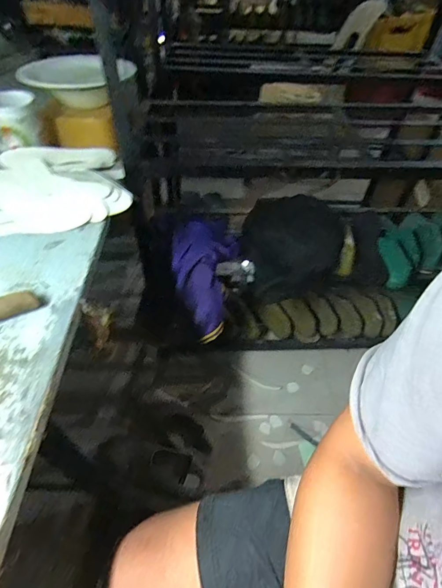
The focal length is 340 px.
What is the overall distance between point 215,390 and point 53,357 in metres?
0.696

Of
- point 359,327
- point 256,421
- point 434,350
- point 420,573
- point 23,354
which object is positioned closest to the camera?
point 434,350

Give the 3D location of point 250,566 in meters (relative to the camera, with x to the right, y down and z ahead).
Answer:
(0.031, 0.286, 0.362)

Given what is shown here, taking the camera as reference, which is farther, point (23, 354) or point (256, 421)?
point (256, 421)

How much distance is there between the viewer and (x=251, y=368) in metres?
1.083

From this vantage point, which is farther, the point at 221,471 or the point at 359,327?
the point at 359,327

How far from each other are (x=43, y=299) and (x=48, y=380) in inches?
4.78

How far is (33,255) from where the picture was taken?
518 millimetres

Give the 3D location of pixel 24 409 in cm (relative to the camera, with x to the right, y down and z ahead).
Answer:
(-20.7, 12.2, 36.3)

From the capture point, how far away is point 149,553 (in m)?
0.390

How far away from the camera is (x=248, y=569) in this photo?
361 millimetres

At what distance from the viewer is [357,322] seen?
1.096 metres

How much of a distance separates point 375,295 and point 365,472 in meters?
0.863

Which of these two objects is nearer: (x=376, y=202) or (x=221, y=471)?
(x=221, y=471)

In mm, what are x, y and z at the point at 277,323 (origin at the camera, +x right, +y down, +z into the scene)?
(180, 94, 1102)

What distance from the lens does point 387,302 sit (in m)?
1.092

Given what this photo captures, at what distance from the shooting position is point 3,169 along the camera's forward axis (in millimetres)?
625

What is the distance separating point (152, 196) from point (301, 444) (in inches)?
30.57

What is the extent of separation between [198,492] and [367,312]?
28.46 inches

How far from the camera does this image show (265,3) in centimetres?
178.5

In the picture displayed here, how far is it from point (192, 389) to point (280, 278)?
1.422 feet

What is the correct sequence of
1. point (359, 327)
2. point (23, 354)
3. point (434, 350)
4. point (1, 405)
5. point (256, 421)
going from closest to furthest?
point (434, 350)
point (1, 405)
point (23, 354)
point (256, 421)
point (359, 327)

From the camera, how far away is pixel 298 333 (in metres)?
1.108
